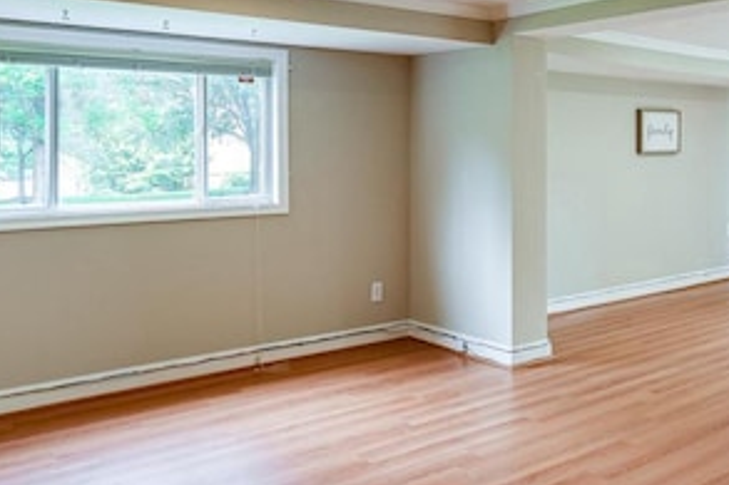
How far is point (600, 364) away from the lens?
16.7ft

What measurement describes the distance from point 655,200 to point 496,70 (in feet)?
10.7

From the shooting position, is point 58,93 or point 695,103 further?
point 695,103

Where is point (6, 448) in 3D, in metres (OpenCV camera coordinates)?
(-1.63, 0.95, 3.96)

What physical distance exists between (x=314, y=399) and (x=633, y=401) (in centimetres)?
176

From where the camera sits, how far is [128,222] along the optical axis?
4768mm

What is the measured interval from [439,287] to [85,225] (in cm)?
232

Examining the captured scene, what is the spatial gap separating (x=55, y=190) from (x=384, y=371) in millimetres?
2160

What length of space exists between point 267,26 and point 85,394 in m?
2.28

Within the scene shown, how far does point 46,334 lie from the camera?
15.0 feet

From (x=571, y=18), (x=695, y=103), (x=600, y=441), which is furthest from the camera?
(x=695, y=103)

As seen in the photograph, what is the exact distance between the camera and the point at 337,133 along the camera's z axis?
545 centimetres

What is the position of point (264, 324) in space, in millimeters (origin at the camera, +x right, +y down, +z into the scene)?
(-622, 521, 5314)

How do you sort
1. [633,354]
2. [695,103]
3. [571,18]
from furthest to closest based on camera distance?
[695,103], [633,354], [571,18]

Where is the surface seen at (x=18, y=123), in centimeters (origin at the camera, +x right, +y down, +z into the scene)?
(-181, -64, 445)

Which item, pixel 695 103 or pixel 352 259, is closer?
pixel 352 259

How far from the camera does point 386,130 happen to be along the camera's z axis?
18.6 feet

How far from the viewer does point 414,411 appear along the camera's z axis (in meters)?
4.29

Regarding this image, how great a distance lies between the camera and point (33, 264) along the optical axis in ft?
14.8

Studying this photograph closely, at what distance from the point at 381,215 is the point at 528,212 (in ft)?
3.74

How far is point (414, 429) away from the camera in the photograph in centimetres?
403

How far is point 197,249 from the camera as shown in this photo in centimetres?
502
